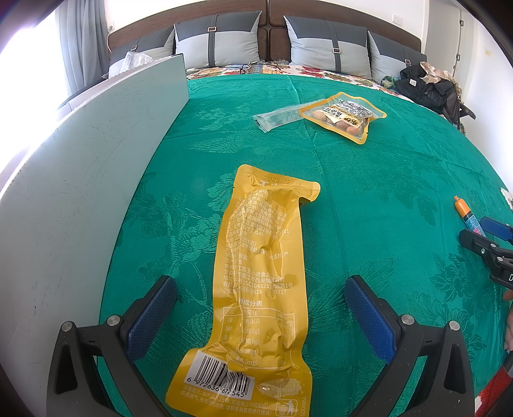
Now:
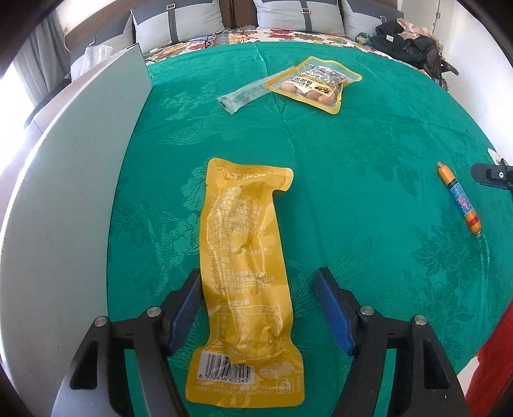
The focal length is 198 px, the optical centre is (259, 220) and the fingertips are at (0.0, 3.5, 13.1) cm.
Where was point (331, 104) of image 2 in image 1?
[358, 135]
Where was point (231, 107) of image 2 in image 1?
[265, 126]
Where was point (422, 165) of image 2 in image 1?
[440, 198]
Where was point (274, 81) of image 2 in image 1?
[306, 109]
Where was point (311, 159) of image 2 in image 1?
[337, 181]
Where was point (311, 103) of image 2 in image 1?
[340, 132]
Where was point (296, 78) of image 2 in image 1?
[327, 108]
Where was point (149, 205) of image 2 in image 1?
[172, 200]
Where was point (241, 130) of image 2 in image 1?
[272, 147]
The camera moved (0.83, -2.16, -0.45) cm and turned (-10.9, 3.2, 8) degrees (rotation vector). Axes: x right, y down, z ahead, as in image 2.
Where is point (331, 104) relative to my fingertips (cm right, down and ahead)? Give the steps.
In image 1: (358, 135)
Lens distortion: too large to triangulate
Estimated depth ≈ 18.6 cm
Right of the camera ≈ 8.2 cm
Down from the camera ≈ -13.2 cm
Offset = (right, down, depth) - fingertips = (8.2, -13.2, 18.6) - (0.0, 3.5, 13.1) = (8.2, -16.7, 5.5) cm
Between the fingers? no
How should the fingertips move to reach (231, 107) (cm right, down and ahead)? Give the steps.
In image 1: (265, 126)
Lens distortion: too large to triangulate
Estimated depth ≈ 19.3 cm
Right of the camera ≈ -3.1 cm
Down from the camera ≈ -12.5 cm
Offset = (right, down, depth) - fingertips = (-3.1, -12.5, 19.3) - (0.0, 3.5, 13.1) = (-3.1, -16.0, 6.2) cm
Between the fingers? no
